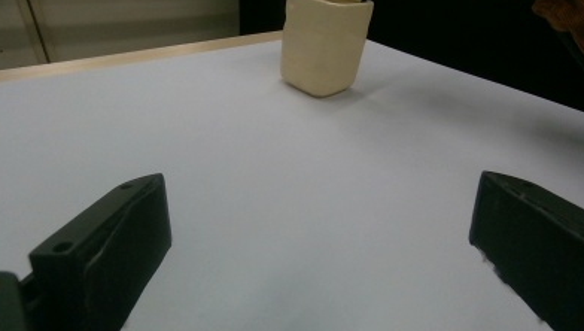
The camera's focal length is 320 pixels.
<question>The point at (237, 312) or the point at (289, 38): which one is farther away from the camera?</question>
<answer>The point at (289, 38).</answer>
<question>The point at (523, 127) or the point at (213, 20): which one is farther away from the camera?</question>
<answer>The point at (213, 20).</answer>
<question>The point at (270, 169) or the point at (295, 27): which one is farther away from the camera?</question>
<answer>The point at (295, 27).</answer>
<question>The point at (213, 20) from the point at (237, 312), distance? In millimeters, please.</question>
<answer>1760 mm.</answer>
<question>Depth estimate for the point at (562, 166), please. In millimeters, please.</question>
<answer>350 mm.</answer>
